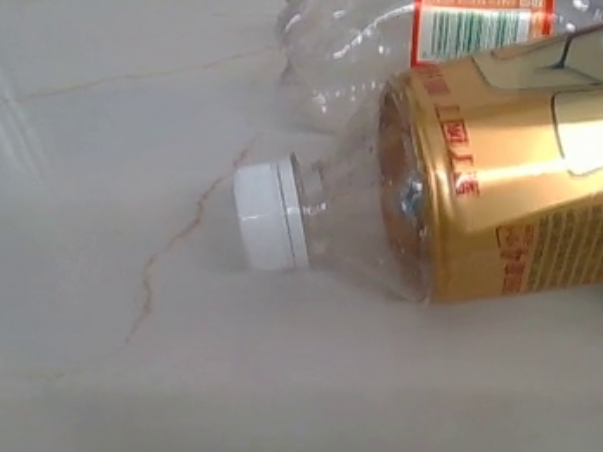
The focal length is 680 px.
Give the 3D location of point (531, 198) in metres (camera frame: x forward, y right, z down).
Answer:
(0.160, 0.053, -0.006)

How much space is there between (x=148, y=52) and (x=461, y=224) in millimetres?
206

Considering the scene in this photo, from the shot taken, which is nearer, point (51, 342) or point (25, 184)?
point (51, 342)

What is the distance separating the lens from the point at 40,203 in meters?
0.25

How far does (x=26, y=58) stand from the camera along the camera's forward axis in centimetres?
32.7

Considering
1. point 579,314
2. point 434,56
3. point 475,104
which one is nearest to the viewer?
point 475,104

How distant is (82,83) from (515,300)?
210 millimetres

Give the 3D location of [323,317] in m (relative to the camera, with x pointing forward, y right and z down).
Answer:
(0.203, 0.006, 0.028)

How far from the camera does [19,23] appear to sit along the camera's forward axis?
0.35 metres

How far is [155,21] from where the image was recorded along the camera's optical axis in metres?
0.34

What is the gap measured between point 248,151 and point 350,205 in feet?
0.17

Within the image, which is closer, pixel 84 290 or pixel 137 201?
pixel 84 290

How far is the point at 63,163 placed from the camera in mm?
268

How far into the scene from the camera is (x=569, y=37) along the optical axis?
0.18 meters

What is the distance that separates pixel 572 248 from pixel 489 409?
0.05 meters

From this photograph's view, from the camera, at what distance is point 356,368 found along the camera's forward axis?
19.0 cm

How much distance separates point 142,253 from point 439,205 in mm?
111

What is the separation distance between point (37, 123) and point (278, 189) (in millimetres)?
154

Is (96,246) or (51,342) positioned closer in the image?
(51,342)

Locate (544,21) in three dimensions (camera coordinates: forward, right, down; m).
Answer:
(0.208, 0.072, -0.060)

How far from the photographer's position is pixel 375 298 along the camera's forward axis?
20.6 centimetres

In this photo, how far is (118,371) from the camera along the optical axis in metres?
0.20

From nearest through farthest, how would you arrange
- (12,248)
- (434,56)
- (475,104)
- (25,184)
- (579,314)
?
(475,104), (579,314), (434,56), (12,248), (25,184)
